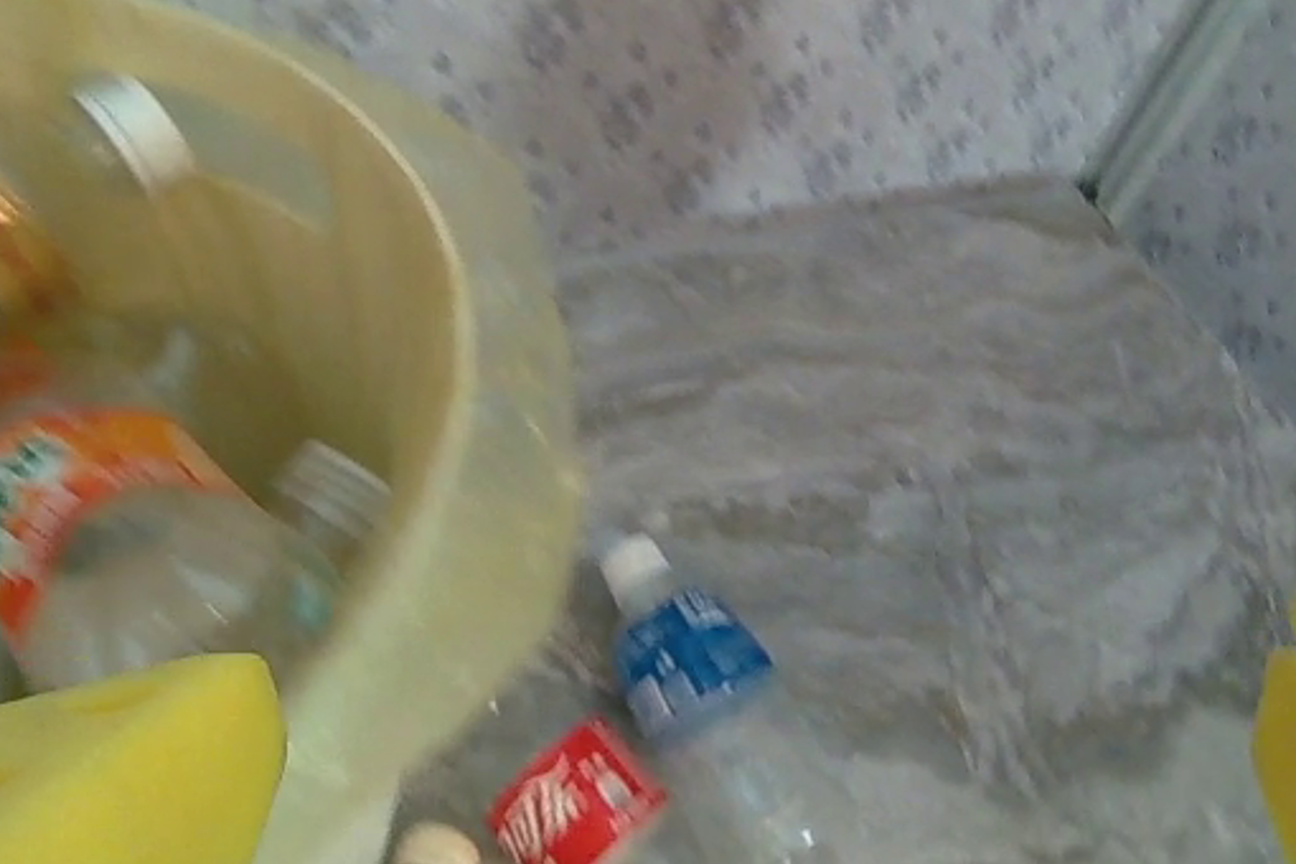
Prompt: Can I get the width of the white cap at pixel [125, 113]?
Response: 1.8 centimeters

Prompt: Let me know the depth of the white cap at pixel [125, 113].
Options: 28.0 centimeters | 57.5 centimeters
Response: 28.0 centimeters

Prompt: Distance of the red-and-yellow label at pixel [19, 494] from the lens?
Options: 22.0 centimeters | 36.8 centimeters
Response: 22.0 centimeters

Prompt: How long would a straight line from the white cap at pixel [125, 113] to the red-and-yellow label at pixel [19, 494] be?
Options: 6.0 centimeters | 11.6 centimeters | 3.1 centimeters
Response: 11.6 centimeters

